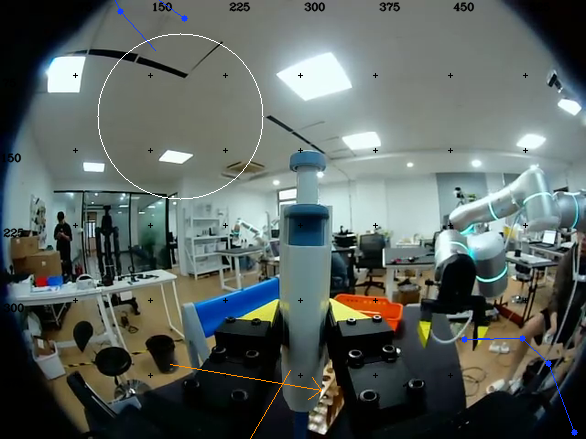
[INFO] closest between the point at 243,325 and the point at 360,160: the point at 243,325
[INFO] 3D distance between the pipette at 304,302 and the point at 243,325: 0.03 metres
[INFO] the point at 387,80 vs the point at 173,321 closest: the point at 387,80
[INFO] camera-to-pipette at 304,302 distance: 0.08 metres
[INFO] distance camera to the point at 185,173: 4.07 metres
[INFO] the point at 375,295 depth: 2.81 metres
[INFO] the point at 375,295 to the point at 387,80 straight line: 2.98 metres
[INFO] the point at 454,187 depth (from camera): 4.10 metres
